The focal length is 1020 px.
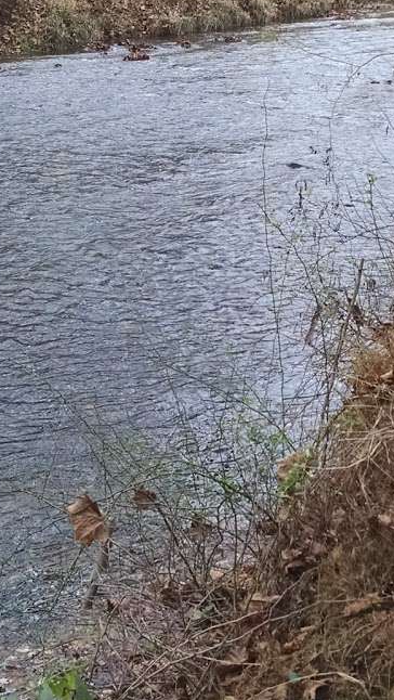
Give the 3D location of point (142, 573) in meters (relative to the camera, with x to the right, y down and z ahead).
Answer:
(-0.21, 0.83, 3.93)

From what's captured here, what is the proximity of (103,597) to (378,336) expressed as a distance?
5.11 feet

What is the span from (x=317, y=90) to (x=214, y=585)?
10.6m

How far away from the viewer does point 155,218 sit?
27.4ft

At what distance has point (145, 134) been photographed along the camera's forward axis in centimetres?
1116

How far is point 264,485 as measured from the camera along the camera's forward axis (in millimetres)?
4293

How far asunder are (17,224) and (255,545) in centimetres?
515

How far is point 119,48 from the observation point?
17.4 meters

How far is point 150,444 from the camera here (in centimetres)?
494

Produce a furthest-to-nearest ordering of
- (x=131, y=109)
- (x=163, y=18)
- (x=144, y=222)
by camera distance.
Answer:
(x=163, y=18) → (x=131, y=109) → (x=144, y=222)

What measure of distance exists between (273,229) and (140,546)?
13.3 feet

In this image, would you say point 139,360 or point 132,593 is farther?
point 139,360

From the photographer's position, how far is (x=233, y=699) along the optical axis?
2.96 meters

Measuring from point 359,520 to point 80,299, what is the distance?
3.85m

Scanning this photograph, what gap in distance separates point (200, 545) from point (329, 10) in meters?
20.5

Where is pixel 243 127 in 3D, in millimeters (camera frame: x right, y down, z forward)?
(517, -2506, 11355)

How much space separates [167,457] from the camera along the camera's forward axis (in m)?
4.55

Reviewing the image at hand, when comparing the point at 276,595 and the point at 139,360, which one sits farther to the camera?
the point at 139,360

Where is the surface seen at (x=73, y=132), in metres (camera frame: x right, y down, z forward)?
(-1.38, -2.43, 11.28)

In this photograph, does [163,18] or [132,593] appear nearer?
[132,593]

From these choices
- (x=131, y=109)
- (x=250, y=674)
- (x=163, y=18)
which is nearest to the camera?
(x=250, y=674)

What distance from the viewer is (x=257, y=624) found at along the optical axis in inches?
126

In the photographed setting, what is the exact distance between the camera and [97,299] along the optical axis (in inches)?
265
